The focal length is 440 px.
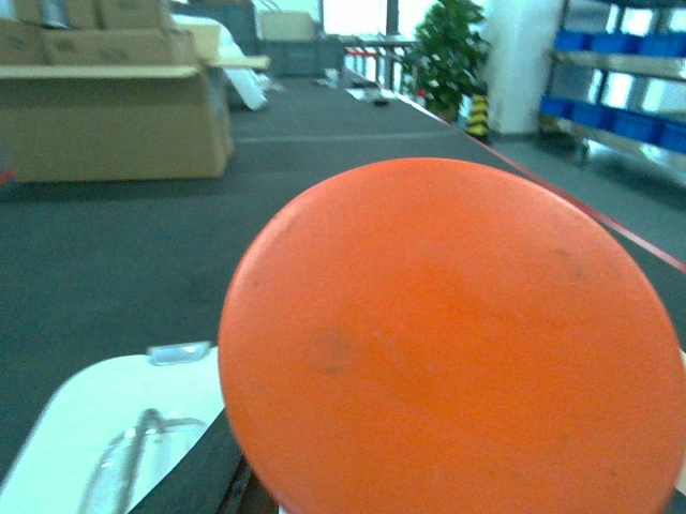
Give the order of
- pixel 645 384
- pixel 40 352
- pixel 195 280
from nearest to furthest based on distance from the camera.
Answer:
pixel 645 384 → pixel 40 352 → pixel 195 280

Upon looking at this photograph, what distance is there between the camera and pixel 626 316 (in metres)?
0.064

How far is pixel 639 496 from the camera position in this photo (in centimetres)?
5.4

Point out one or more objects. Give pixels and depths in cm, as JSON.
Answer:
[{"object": "capacitor", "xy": [449, 344], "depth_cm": 6.2}]

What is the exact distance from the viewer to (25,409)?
17.18 inches

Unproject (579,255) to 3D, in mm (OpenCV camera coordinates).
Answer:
(36, -2, 68)

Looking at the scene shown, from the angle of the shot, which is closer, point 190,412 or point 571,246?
point 571,246

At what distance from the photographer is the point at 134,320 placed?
1.842ft

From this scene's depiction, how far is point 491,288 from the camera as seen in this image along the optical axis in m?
0.066

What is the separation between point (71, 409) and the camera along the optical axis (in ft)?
1.363

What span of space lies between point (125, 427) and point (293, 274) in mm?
414

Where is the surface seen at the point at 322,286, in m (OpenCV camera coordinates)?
(-0.005, 0.003, 0.065)

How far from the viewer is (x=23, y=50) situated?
3.006ft

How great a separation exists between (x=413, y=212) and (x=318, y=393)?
33 mm

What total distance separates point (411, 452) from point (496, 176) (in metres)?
0.048

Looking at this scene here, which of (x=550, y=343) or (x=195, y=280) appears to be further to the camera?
(x=195, y=280)

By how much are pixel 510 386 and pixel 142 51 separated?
109.2cm

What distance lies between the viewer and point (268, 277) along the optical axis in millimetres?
67
